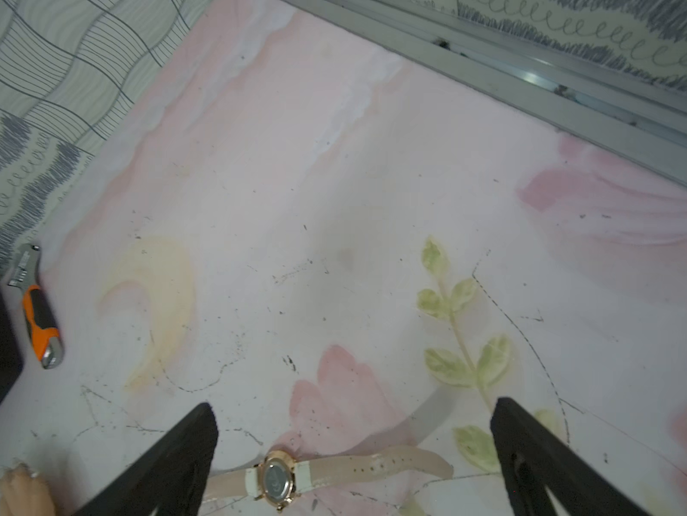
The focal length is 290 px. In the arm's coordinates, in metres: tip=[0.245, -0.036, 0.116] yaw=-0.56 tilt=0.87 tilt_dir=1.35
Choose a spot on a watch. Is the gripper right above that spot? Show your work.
Watch: pixel (278, 479)
Spot straight below the gripper: (412, 390)
Gap right in the image ≈ -0.097 m
Gap up in the image ≈ -0.057 m
Image right, in the arm's axes = (cos(yaw), sin(yaw)) = (cos(-0.56), sin(-0.56)) = (0.847, -0.531)
Image up, in the arm's axes = (-sin(yaw), cos(yaw)) = (0.531, 0.847)
Move = gap right * image right + gap up * image up = -0.097 * (0.847, -0.531) + (-0.057) * (0.531, 0.847) = (-0.112, 0.003) m
Goal = tip + move = (0.245, -0.036) + (-0.112, 0.003) = (0.133, -0.033) m
Distance to move = sqrt((-0.112)^2 + 0.003^2) = 0.112 m
Lined up (within 0.02 m)? 0.112 >= 0.02, so no
